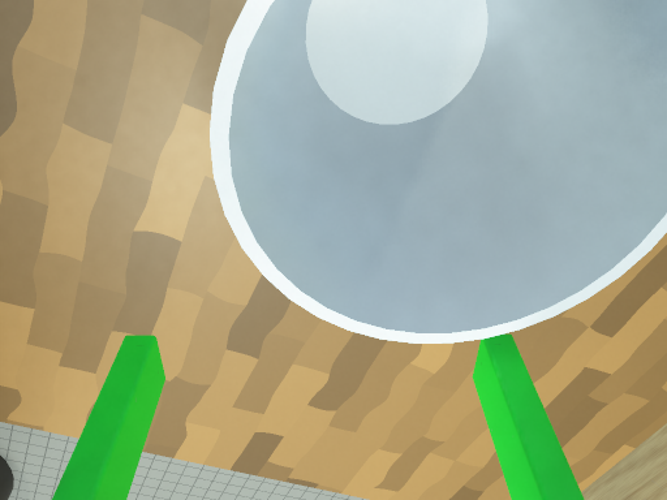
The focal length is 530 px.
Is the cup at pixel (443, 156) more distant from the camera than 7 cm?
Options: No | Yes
Yes
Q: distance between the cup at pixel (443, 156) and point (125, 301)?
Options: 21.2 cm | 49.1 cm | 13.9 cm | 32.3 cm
13.9 cm
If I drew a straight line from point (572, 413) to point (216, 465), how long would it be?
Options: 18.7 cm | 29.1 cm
18.7 cm
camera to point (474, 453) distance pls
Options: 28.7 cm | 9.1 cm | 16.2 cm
28.7 cm
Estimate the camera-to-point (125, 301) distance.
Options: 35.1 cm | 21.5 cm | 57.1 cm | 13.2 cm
21.5 cm
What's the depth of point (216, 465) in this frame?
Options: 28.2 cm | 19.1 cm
28.2 cm
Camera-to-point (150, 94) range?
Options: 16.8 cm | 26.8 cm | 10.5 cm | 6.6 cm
16.8 cm
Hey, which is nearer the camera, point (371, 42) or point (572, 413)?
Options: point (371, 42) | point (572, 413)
point (371, 42)
